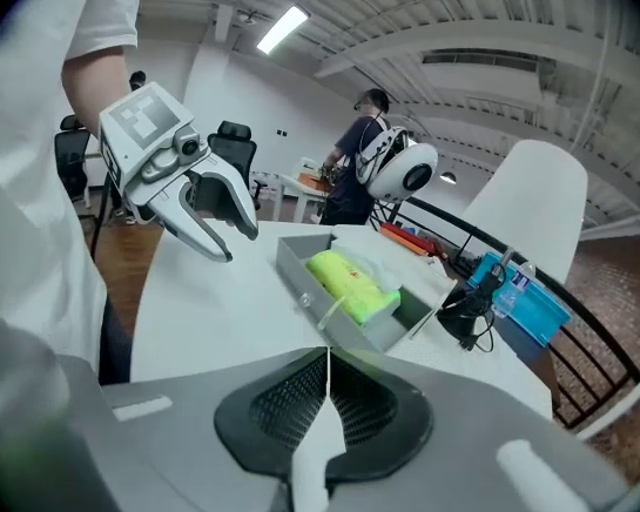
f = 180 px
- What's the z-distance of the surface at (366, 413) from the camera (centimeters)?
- Around 6.0 cm.
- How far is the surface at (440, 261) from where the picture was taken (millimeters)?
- I'd estimate 696 mm.
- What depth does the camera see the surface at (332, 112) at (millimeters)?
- That's 3406 mm.
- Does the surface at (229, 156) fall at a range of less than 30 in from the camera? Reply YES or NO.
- NO.
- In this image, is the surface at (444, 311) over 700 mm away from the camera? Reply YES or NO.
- NO.
